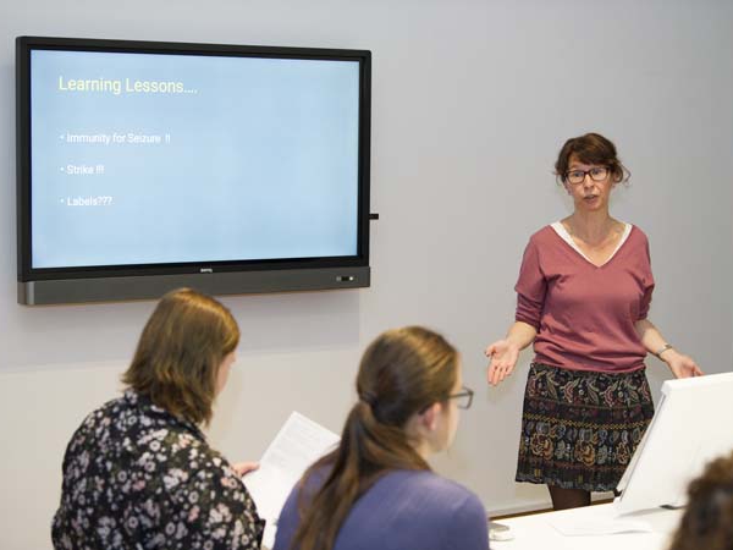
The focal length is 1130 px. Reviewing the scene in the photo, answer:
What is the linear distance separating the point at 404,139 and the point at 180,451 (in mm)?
2645

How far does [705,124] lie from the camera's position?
5277mm

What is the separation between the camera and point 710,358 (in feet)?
17.7

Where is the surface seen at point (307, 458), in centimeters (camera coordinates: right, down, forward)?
(-14, 43, 266)

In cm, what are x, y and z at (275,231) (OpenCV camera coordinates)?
(-35, -17, 433)

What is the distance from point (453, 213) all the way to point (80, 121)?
1.61m

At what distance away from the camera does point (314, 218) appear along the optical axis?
4.39m

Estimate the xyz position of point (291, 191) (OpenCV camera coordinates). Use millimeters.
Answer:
(-288, -321, 4332)

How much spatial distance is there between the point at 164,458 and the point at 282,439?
1.77ft

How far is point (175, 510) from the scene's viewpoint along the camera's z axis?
2.16 metres

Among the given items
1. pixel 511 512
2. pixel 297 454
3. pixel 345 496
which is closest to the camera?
pixel 345 496

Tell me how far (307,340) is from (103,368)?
822 mm

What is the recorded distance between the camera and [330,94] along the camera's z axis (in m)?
4.36

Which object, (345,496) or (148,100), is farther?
(148,100)

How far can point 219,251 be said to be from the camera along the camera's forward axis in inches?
167

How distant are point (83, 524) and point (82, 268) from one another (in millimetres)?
1894

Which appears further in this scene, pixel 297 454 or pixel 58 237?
pixel 58 237

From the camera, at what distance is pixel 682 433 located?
8.16 feet

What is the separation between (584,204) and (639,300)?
0.36m

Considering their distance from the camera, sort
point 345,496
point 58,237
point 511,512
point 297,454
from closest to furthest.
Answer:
point 345,496 → point 297,454 → point 58,237 → point 511,512

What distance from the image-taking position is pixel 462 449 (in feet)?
16.0

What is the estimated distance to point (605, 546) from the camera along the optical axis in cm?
253
